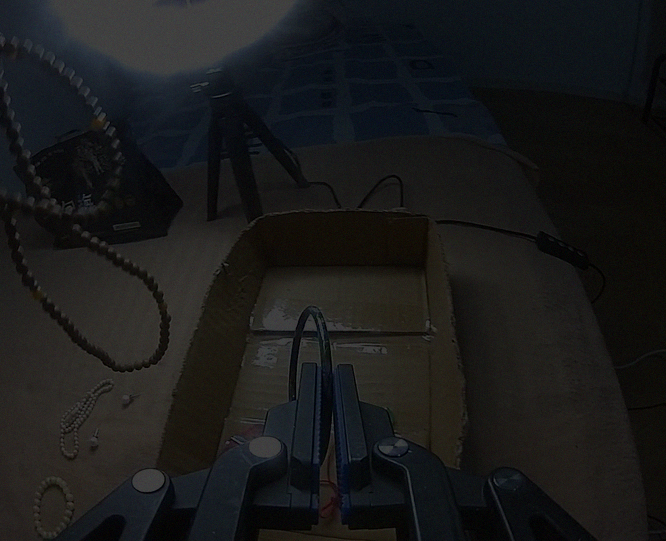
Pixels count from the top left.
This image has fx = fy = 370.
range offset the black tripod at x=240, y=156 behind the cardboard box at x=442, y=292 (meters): 0.084
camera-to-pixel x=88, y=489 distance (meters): 0.231
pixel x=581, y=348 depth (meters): 0.275
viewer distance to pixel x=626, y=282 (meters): 0.686
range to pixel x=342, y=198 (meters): 0.447
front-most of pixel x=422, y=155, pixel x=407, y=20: pixel x=422, y=155
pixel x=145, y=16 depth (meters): 0.251
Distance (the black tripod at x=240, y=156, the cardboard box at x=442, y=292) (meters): 0.231
